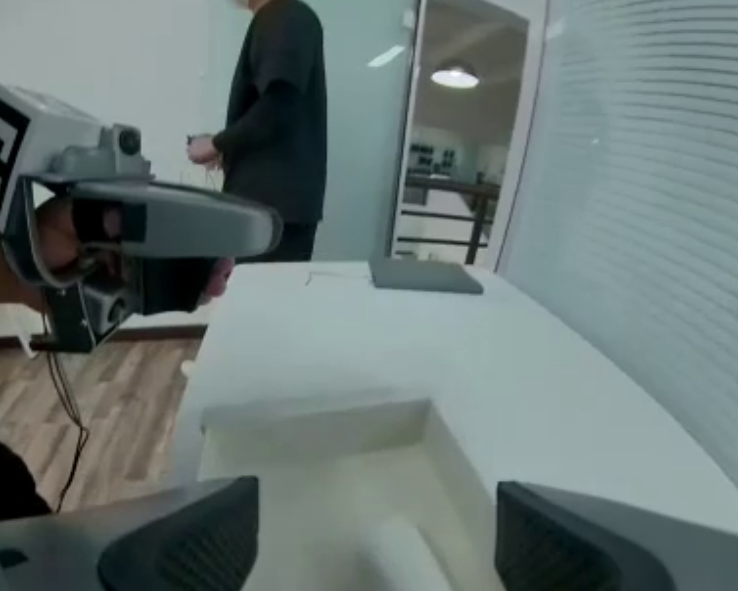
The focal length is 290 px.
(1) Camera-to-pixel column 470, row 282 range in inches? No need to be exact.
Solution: 23
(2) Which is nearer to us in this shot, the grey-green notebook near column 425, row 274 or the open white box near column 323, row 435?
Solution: open white box
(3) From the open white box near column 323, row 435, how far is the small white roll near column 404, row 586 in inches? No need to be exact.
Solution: 4
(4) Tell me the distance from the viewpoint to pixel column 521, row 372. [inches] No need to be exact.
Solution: 13
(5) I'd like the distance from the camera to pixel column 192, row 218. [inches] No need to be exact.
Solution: 5
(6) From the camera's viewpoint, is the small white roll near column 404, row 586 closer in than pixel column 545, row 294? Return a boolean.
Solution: true
